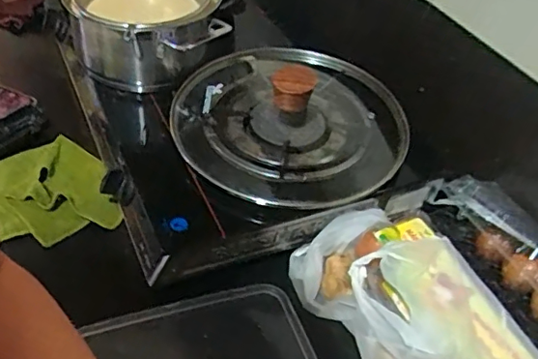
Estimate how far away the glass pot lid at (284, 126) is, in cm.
64.4
